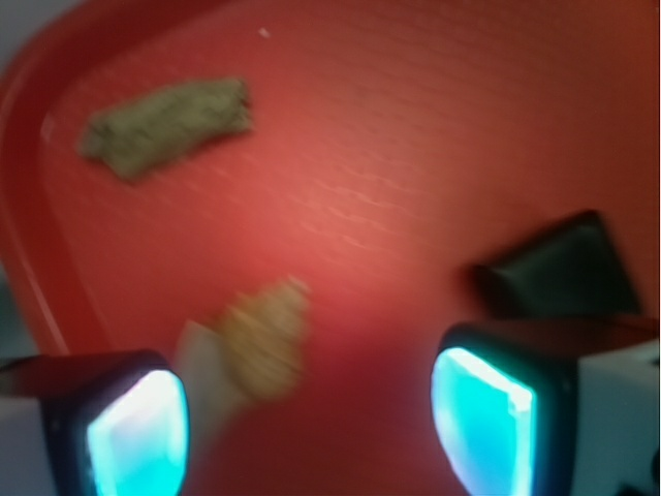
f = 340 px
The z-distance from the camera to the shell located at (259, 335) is 3.9 in.
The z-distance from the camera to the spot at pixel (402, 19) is 5.1 in.
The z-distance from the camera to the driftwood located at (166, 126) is 4.7 in.
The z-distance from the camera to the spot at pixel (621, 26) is 5.1 in.
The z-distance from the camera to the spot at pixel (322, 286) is 4.9 in.
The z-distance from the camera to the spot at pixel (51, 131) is 5.0 in.
